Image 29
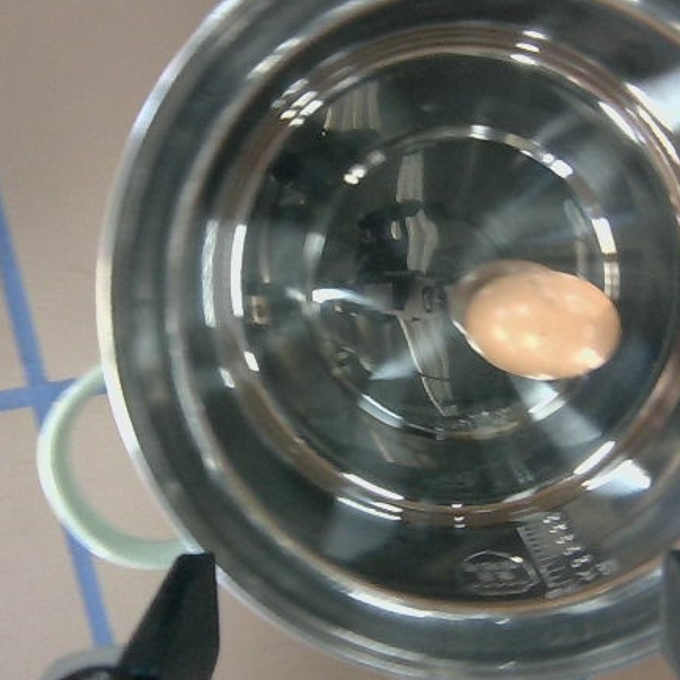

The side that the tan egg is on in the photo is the right.
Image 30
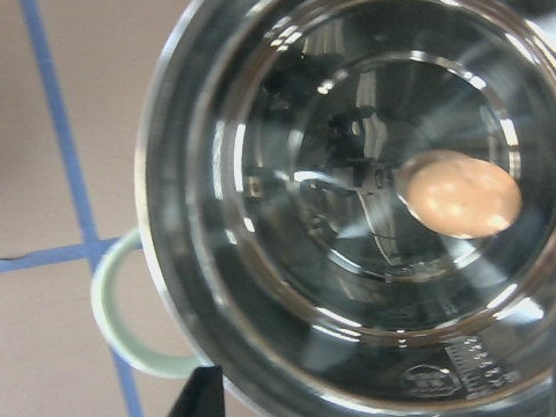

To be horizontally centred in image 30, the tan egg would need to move left.
